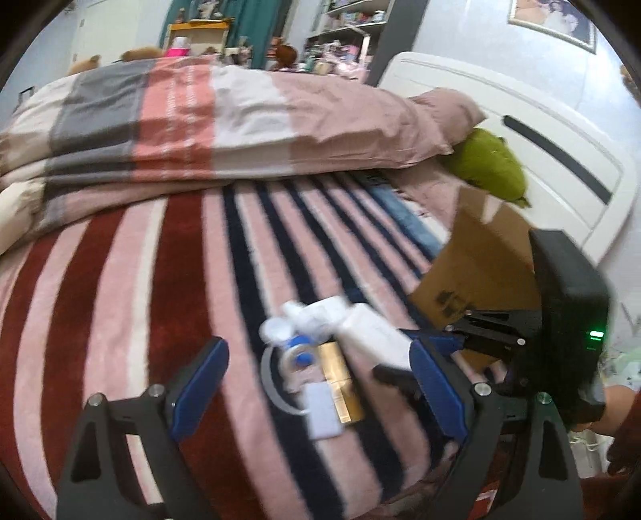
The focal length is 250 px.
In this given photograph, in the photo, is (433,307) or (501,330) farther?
(433,307)

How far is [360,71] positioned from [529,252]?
155.2cm

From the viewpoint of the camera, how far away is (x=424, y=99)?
0.55 metres

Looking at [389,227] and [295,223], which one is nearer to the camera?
[295,223]

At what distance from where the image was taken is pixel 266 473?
14.2 cm

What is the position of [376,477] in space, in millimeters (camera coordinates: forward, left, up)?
(157, -51, -186)

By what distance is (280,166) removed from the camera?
45.1 centimetres

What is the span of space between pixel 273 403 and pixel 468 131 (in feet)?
2.77

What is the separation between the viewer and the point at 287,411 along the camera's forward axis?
0.19m

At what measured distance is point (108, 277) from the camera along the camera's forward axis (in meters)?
0.22

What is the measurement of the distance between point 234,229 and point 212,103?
27.1 centimetres

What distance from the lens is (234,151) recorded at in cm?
39.0

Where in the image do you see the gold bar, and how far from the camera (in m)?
(341, 384), 0.209 m

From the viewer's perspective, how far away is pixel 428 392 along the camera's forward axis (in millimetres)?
86

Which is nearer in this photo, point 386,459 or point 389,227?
point 386,459

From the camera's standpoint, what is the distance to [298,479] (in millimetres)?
145

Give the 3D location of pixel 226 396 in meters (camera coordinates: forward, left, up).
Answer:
(0.182, 0.080, -0.109)

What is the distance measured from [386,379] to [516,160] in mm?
846
